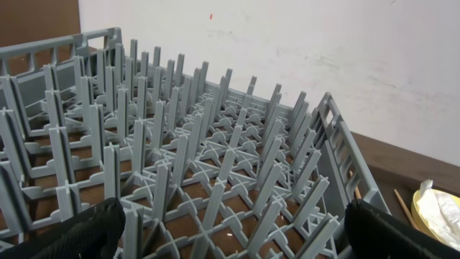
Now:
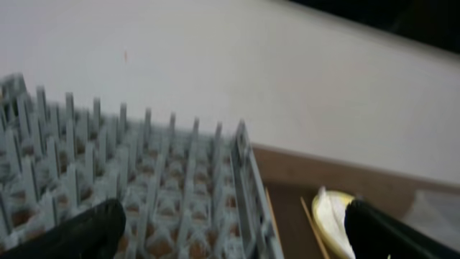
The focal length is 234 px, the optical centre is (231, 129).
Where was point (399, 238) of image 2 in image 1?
on the gripper
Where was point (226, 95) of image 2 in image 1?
[311, 64]
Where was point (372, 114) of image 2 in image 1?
out of view
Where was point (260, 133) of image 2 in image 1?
[345, 112]
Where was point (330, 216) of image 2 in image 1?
[438, 217]
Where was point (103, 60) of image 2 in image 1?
[189, 18]
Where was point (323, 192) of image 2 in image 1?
[428, 189]
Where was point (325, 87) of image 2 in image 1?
[442, 61]
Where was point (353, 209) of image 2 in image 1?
on the gripper
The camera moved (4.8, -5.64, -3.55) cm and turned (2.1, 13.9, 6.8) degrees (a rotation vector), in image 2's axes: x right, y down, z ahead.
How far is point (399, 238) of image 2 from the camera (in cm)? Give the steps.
In image 1: it moves with the camera, so can't triangulate
Depth ≈ 6.5 cm
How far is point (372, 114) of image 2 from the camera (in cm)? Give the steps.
In image 1: out of view, so can't triangulate
Depth ≈ 66.6 cm
